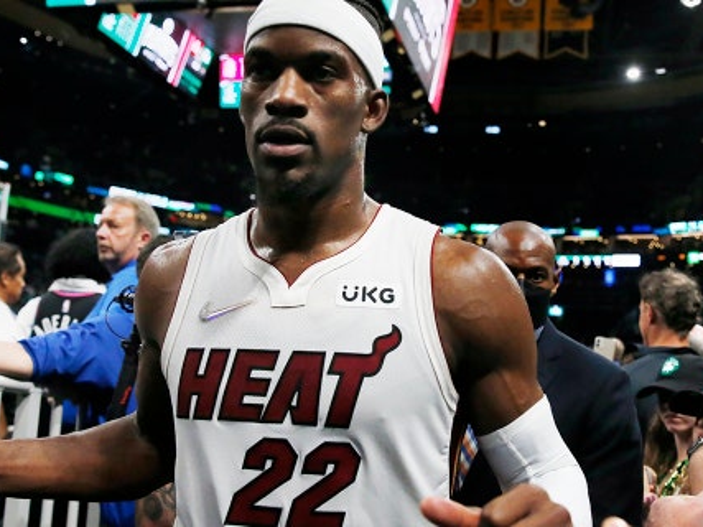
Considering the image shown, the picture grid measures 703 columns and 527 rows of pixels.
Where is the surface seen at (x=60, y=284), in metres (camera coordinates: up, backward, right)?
(-0.10, -4.36, -1.46)

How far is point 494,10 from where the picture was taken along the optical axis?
521 inches

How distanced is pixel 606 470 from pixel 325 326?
151 centimetres

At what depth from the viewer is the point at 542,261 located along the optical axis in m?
3.25

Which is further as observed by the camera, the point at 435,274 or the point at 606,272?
the point at 606,272

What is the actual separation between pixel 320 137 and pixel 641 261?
2928 cm

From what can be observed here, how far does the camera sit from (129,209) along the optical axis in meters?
4.27

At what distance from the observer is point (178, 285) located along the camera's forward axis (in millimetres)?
2001

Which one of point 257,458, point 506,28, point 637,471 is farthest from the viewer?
point 506,28

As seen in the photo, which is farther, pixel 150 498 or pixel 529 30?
pixel 529 30

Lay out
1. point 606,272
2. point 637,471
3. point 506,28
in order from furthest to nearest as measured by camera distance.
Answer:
point 606,272 > point 506,28 > point 637,471

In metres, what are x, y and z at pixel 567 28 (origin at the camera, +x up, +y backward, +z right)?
(3.52, -13.11, 3.24)

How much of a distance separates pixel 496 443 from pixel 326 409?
366 millimetres

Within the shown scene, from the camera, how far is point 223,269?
1.96 metres

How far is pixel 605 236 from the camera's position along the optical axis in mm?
29947

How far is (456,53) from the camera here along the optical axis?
15.2 metres

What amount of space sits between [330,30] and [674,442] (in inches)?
126

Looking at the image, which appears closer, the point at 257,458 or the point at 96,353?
the point at 257,458

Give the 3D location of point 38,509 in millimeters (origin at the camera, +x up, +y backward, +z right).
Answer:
(-1026, -3637, -1304)

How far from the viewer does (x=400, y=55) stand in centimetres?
847

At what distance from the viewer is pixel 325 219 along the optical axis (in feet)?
6.42

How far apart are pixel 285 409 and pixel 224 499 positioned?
0.73ft

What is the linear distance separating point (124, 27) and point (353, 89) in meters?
6.28
